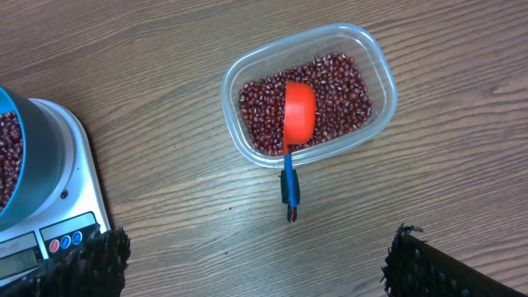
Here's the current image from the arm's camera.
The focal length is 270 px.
[request] how much do we translate the arm in the plane normal to the approach direction to target the bowl at (285, 54)
[reply] Translate 0.02 m to the right and 0.04 m up.
[request] I need to line up with the orange scoop at (299, 106). How far sideways?
[reply] Something like 0.03 m to the right.
[request] Sideways distance, fingertips to the scale at (43, 238)?
[reply] Maybe 0.25 m to the left.
[request] Looking at this photo, what's the depth of the scale at (43, 238)?
[reply] 0.31 m or so.
[request] Moving forward 0.3 m along where it's aimed, does the hand stay short of the orange scoop at (299, 106)?
[reply] no
[request] How far away from the viewer does the bowl at (285, 54) sit?
[reply] Its depth is about 0.27 m.
